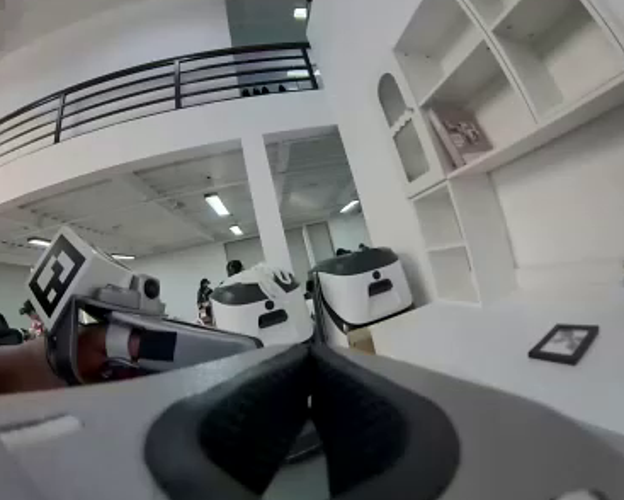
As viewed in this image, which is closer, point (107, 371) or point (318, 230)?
point (107, 371)

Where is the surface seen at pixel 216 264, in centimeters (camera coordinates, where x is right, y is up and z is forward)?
(-206.0, -33.8, 539.7)

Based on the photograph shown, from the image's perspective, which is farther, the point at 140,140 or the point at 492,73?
the point at 140,140

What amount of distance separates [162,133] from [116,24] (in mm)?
2406

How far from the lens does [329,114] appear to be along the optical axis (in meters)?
2.44

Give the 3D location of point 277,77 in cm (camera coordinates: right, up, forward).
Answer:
(-40.7, 203.5, 261.5)

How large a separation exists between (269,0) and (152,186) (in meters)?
3.21

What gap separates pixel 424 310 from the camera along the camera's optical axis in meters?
1.11

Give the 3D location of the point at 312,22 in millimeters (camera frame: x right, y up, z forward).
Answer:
(4, 2663, 2343)

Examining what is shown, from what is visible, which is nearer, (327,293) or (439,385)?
(439,385)

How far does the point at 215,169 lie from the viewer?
3.02 m

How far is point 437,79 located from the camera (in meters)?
0.97

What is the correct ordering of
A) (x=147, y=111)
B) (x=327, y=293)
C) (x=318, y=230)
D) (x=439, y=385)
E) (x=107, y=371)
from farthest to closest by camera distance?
(x=318, y=230) → (x=147, y=111) → (x=327, y=293) → (x=107, y=371) → (x=439, y=385)

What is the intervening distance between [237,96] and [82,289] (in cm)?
306.4

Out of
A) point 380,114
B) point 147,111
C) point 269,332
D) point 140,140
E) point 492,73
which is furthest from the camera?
point 147,111

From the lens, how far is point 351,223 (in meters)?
5.02

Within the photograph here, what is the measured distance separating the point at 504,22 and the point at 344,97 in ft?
6.12

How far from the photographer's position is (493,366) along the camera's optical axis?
1.661 ft

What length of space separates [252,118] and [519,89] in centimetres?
226.6

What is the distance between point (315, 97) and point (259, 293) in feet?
7.07

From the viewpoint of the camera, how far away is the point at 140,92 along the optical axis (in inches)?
89.58

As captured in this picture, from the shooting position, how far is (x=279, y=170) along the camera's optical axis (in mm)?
3484

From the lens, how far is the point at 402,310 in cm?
158.1
